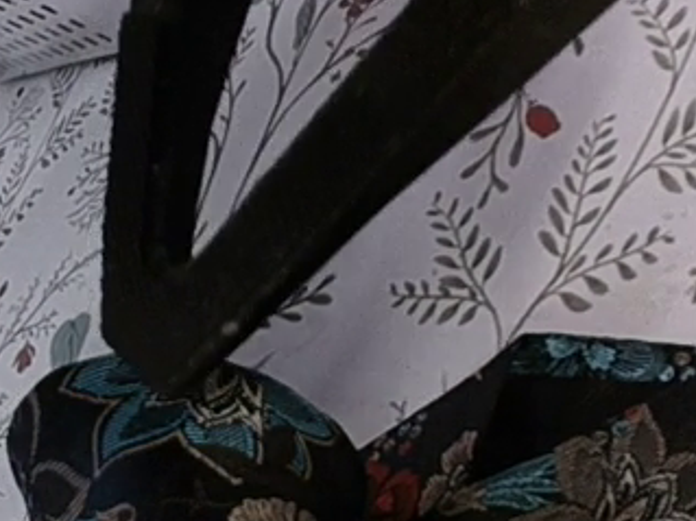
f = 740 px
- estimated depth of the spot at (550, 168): 6 inches.
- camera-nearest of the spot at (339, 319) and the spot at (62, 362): The spot at (339, 319).
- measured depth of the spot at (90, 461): 3 inches.
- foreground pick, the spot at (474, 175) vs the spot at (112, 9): The spot at (474, 175).
